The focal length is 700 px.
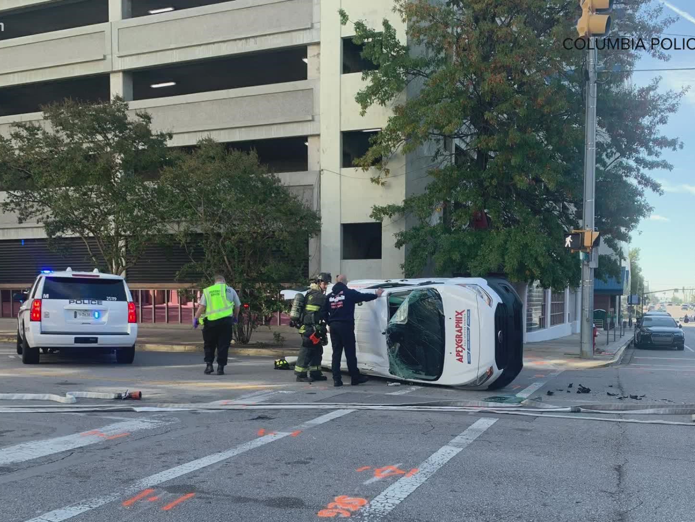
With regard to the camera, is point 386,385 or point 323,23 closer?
point 386,385

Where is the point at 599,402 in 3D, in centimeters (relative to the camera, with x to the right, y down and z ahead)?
(360, 203, 988)

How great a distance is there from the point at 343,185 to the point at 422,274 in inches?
150

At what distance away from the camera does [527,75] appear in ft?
58.1

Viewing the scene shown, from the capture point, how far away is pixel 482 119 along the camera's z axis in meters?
19.0

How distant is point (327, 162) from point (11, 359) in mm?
11171

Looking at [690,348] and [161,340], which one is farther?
[690,348]

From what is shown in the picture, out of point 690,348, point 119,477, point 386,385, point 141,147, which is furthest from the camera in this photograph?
point 690,348

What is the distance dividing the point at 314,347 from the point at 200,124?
15100 mm

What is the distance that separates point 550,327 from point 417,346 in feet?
72.8

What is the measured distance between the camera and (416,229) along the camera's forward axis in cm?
1966

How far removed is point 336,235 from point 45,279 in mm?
10428

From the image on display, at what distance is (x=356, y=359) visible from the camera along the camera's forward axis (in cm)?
1163

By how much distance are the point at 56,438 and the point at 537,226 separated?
1432 cm

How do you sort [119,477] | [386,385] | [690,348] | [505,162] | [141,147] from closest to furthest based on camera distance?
[119,477], [386,385], [505,162], [141,147], [690,348]

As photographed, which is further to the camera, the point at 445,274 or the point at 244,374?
the point at 445,274

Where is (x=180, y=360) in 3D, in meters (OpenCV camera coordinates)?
(-3.71, 2.20, 15.80)

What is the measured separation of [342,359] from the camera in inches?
488

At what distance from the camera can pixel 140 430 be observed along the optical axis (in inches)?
290

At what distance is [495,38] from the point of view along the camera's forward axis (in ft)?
59.1

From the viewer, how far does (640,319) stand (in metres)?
30.9

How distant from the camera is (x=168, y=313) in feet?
88.6

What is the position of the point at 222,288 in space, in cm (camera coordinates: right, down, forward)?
(-222, 49, 1263)
